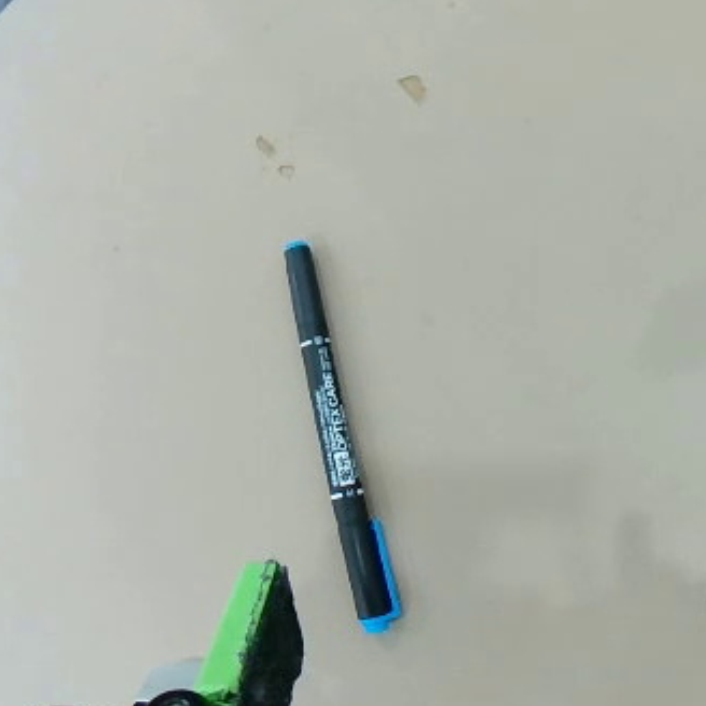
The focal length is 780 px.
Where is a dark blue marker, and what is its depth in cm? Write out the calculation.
Pixel: (334, 440)
Endpoints: (295, 241), (383, 630)
Size in pixels = √((383 - 295)² + (630 - 241)²) = 399 px
True size ≈ 13.2 cm
Depth = focal length × true size / size in pixels = 780 × 13.2 / 399 = 25.8 cm
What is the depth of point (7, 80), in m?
0.301
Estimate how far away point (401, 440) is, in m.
0.254
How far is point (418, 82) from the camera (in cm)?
26.6
